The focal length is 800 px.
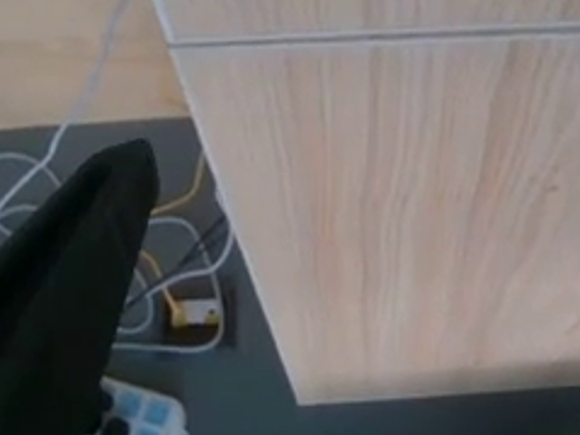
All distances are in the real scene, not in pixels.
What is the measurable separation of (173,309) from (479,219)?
0.603m

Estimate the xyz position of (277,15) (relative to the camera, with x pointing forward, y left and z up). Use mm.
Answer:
(358, 4, 89)

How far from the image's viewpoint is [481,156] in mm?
469

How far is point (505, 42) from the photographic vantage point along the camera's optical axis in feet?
1.227

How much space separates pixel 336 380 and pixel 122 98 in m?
0.508

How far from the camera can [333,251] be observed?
0.582m

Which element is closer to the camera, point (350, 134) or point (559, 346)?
point (350, 134)

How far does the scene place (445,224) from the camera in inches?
21.74

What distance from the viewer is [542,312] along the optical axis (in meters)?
0.719

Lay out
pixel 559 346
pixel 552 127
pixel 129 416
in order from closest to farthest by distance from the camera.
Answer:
pixel 552 127
pixel 559 346
pixel 129 416

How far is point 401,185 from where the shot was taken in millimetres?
499

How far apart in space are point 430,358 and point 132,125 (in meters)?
0.585

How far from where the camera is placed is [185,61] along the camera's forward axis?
1.276 feet

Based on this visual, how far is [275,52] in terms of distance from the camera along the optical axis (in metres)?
0.382

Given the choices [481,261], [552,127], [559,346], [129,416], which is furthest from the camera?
[129,416]

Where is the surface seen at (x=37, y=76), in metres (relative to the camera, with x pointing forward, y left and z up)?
(1.101, 0.318, 0.184)

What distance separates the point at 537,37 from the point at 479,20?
33mm

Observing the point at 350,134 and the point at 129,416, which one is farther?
the point at 129,416

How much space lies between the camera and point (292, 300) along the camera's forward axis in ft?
2.166

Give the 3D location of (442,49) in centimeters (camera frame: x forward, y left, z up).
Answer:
(38.0, -7.4, 8.1)

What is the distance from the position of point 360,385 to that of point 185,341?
0.843 feet

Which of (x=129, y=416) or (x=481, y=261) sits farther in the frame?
(x=129, y=416)

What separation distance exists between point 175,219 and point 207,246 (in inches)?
2.36
